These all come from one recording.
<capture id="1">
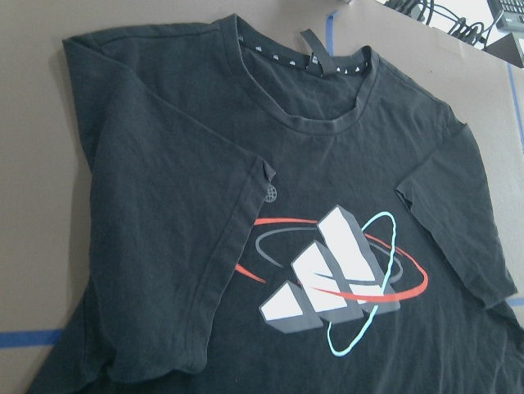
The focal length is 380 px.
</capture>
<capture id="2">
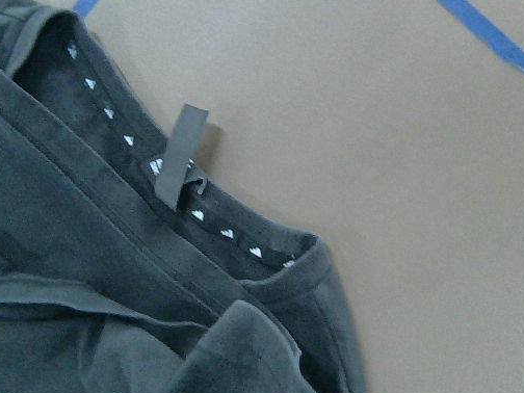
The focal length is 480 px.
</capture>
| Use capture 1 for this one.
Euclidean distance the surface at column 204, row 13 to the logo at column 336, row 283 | 11.6 in |
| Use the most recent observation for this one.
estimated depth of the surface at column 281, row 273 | 9.8 in |
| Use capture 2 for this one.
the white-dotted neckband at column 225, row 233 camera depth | 10.2 in |
